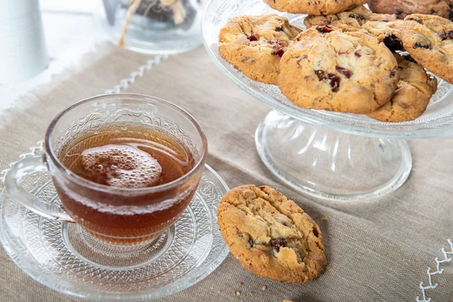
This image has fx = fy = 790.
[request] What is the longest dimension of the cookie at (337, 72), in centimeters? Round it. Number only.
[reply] 7
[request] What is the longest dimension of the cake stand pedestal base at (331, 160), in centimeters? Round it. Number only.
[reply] 11
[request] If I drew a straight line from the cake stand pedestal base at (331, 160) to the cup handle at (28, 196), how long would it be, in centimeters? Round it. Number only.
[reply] 22
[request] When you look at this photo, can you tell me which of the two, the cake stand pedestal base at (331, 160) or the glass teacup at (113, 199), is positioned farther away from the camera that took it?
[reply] cake stand pedestal base
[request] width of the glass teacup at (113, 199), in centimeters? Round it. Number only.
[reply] 11
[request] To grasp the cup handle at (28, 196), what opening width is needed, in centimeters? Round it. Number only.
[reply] 2
